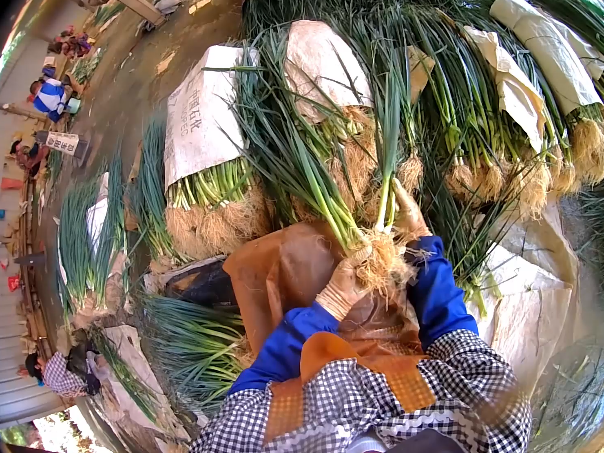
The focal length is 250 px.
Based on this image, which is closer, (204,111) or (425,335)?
(425,335)

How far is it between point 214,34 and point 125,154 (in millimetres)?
1010

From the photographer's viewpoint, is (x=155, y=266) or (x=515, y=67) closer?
(x=515, y=67)

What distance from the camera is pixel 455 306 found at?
1.239 ft

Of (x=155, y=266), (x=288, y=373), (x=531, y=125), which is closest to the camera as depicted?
(x=288, y=373)

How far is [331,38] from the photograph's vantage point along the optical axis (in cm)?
66.1

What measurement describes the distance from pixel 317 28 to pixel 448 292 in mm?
917

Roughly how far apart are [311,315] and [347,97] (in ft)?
1.760

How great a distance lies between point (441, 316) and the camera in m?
0.373

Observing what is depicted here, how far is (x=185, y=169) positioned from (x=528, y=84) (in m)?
1.041

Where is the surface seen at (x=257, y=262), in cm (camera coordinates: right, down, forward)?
(-10.1, 8.1, 55.8)

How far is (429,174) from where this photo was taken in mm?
603

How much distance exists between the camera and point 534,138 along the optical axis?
1.392 ft

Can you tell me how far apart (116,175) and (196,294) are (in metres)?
1.210

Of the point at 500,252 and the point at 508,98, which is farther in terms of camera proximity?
the point at 500,252

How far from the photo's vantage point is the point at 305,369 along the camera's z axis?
292mm

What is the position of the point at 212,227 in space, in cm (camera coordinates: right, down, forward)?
(-25.8, 0.2, 68.7)

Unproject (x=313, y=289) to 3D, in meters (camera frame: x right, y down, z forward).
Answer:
(0.021, 0.127, 0.494)

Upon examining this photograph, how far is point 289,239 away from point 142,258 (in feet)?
3.978

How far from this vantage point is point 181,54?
1.312 m

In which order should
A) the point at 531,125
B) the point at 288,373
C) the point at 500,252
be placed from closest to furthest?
the point at 288,373
the point at 531,125
the point at 500,252

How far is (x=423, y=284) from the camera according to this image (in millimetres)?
421

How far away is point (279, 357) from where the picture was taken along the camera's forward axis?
38.3 centimetres
